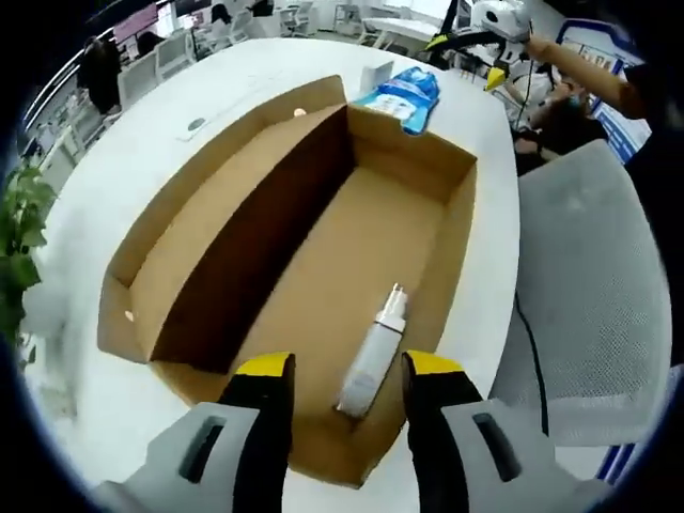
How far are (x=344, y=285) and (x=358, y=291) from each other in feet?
0.046

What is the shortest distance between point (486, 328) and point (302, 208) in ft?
0.791

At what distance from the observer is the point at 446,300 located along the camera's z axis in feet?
0.439

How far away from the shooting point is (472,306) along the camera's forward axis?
0.222 metres

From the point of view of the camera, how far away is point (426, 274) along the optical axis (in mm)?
211

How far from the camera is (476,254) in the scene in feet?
0.815

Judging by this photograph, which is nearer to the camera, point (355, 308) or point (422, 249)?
point (355, 308)

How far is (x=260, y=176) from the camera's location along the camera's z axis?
152 mm

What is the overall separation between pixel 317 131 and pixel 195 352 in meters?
0.215

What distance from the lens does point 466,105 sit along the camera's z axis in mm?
430

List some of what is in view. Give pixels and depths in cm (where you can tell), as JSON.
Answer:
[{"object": "shoe box", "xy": [321, 268], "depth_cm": 21.8}, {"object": "grey office chair", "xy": [599, 278]}, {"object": "white table", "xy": [140, 160]}, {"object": "small white tube", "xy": [374, 358], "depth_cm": 16.4}]

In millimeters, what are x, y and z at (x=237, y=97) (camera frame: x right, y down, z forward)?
(-238, -330, 350)

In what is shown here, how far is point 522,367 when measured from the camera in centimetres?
20.9

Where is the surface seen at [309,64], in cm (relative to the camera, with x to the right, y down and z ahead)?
(-11.0, -50.9, 44.3)

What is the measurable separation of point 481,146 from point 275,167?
15.57 inches

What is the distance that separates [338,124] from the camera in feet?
0.685

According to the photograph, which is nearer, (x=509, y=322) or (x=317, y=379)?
(x=317, y=379)

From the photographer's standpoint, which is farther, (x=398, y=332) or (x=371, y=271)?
(x=371, y=271)
